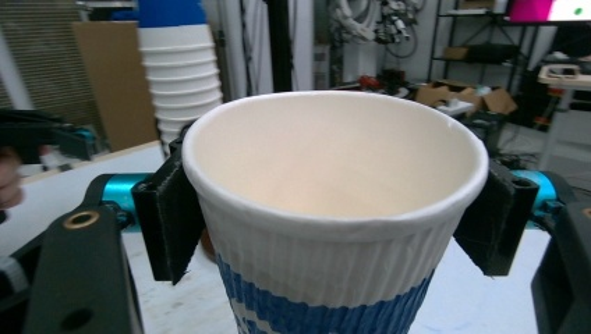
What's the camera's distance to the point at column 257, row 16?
144.5 cm
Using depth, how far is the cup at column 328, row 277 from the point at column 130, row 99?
198.5 cm
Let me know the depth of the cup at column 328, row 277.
5.8 cm
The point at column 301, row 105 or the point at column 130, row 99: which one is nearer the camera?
the point at column 301, row 105
